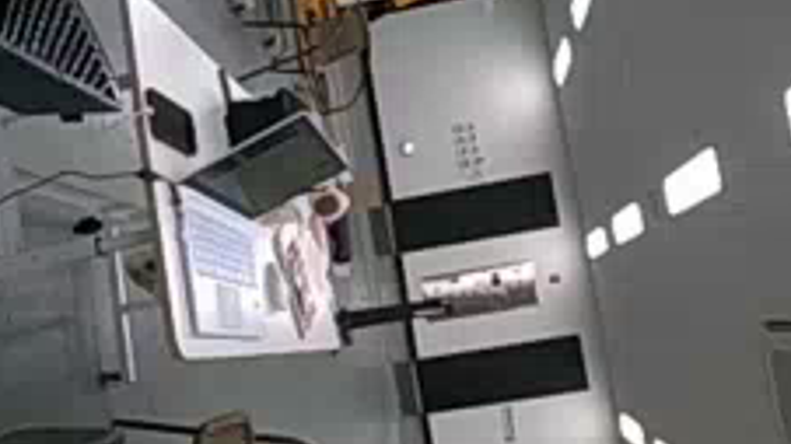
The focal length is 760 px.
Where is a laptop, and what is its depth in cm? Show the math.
Position in the image: (225, 239)
Edge pixels: (221, 208), (232, 337)
Apparent size = √((232 − 221)² + (337 − 208)²) = 129 px
Real size ≈ 23.2 cm
Depth = focal length × real size ÷ apparent size = 760 × 23.2 ÷ 129 = 136.7 cm
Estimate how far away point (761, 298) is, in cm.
441.8
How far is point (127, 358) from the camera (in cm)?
229.4
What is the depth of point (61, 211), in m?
2.280
